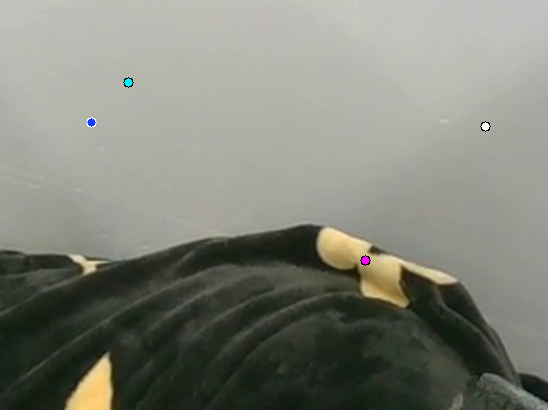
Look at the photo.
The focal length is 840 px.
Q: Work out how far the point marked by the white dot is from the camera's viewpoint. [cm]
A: About 63.4 cm.
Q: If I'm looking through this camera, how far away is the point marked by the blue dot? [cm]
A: About 74.2 cm.
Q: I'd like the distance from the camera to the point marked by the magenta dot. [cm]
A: About 55.4 cm.
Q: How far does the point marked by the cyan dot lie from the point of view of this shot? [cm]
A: About 71.2 cm.
